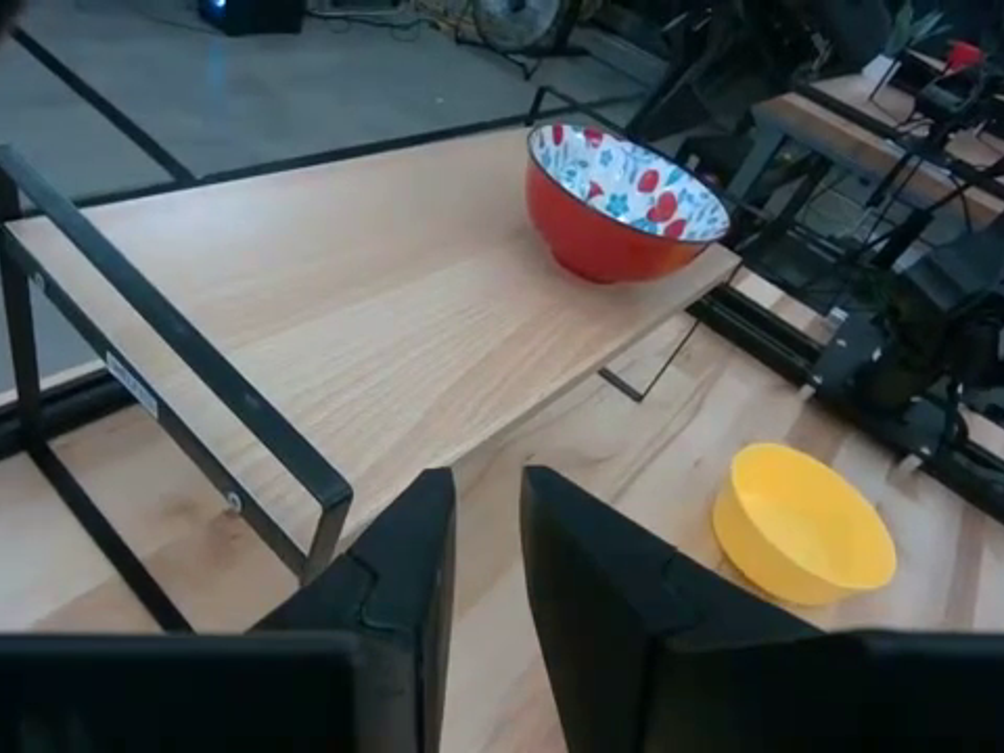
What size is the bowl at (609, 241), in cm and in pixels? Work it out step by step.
True size ≈ 9.8 cm
Edges: (527, 176), (700, 250)
Size in the image = sqrt((700 - 527)^2 + (250 - 176)^2) = 188 px
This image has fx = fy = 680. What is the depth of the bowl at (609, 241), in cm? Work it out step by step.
Depth = focal length * true size / size in the image = 680 * 9.8 / 188 = 35.4 cm
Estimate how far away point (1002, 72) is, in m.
1.498
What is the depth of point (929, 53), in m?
1.991
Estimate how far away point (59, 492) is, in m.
0.361
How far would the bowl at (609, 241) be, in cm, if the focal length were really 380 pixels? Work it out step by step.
Depth = focal length * true size / size in the image = 380 * 9.8 / 188 = 19.8 cm
